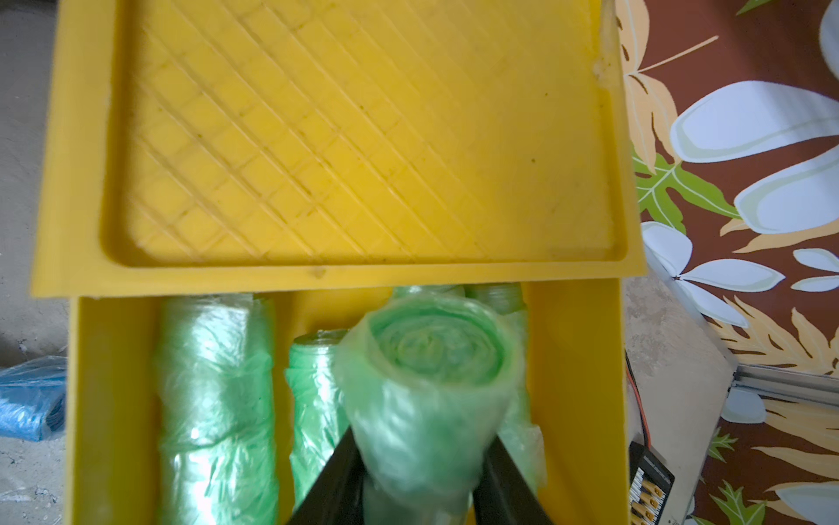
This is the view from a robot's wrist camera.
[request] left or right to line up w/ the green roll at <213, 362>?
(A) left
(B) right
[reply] A
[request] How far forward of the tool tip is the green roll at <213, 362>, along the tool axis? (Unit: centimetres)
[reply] 1.2 cm.
